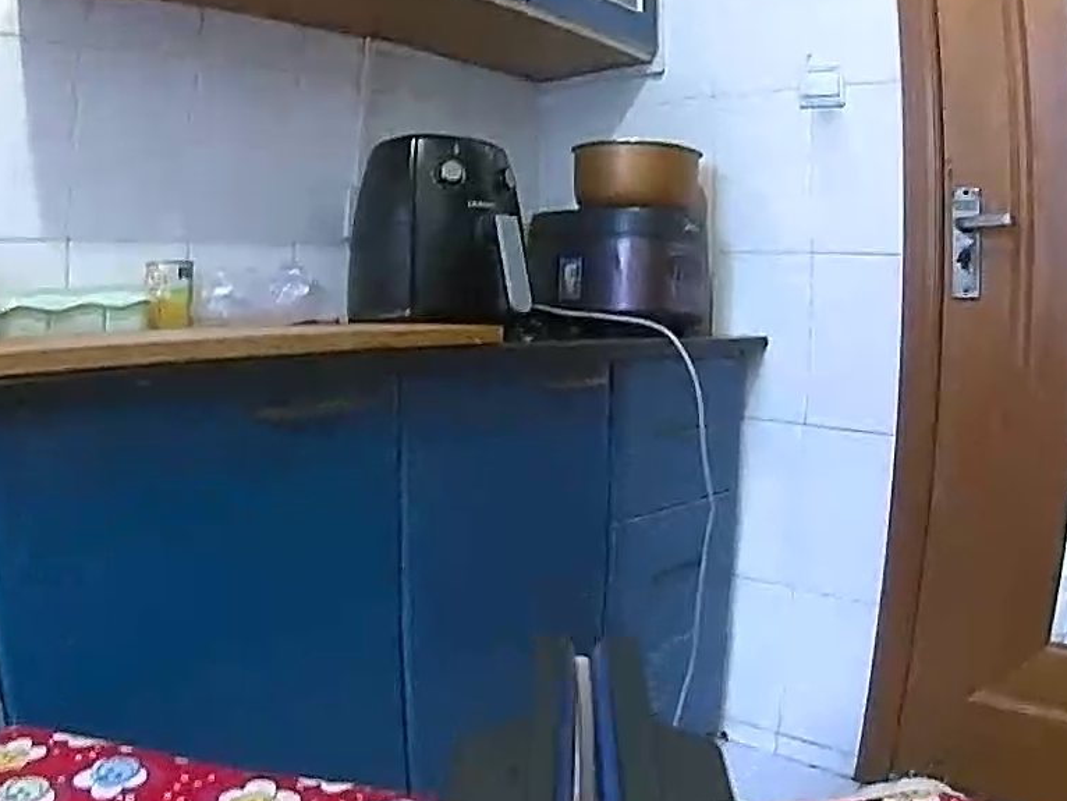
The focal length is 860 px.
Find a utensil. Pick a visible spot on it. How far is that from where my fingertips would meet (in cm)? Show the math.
Where the fingertips would meet: pixel (582, 680), depth ≈ 12.9 cm
Utensil: pixel (614, 172), depth ≈ 136.7 cm
Ahead = object depth - fingertip depth = 136.7 - 12.9 = 123.8 cm
Right of the fingertips ≈ 6.5 cm
Down from the fingertips ≈ -48.9 cm
Total distance = √(ahead² + right² + down²) = √(123.8² + 6.5² + (-48.9)²) = 133.3 cm
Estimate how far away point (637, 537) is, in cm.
129.5
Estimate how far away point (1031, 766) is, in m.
1.22
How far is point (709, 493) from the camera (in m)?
1.45
